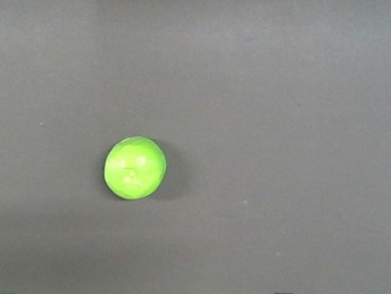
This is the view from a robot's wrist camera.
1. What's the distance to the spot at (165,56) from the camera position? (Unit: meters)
Close to 0.561m.
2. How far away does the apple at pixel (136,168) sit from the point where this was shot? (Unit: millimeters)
Approximately 511mm.
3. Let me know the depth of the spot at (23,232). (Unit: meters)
About 0.587m.
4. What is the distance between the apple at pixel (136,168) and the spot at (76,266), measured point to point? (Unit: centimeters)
19.2cm or so.
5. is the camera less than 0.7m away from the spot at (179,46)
Yes.
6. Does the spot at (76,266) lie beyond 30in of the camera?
No.
